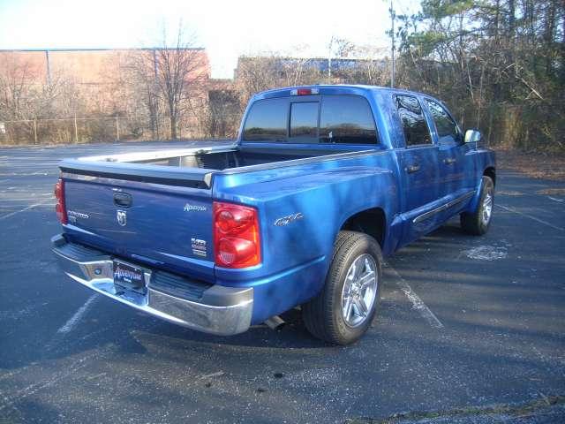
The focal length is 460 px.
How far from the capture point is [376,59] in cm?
3203

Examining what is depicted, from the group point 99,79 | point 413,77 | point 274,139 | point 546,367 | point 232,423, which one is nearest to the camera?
point 232,423

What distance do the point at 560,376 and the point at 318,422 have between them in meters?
1.67

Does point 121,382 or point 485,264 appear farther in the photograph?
point 485,264

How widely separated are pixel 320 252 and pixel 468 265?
2.91 metres

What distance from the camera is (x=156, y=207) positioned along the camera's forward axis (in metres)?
2.90

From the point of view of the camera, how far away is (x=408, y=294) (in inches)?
178

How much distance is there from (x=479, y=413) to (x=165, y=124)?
34.8m

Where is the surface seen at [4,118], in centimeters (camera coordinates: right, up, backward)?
(-2062, 692, -3422)

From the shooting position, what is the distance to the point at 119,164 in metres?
3.18

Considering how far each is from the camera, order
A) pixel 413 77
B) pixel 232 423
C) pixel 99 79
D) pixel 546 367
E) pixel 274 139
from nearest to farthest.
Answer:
1. pixel 232 423
2. pixel 546 367
3. pixel 274 139
4. pixel 413 77
5. pixel 99 79

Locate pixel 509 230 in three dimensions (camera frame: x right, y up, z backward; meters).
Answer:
(3.36, -0.27, -6.82)

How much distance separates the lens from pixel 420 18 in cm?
2439

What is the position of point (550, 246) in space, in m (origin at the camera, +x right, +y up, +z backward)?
(3.43, -0.45, -5.90)

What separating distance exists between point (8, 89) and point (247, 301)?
40167 millimetres

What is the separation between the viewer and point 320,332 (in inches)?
133

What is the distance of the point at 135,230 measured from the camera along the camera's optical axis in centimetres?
308

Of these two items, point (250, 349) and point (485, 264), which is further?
point (485, 264)

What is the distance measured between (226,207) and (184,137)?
33.7m

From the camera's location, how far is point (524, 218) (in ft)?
24.7

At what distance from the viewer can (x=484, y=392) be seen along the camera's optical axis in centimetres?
288

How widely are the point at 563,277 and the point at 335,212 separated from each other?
10.2ft

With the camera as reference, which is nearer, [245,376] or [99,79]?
[245,376]
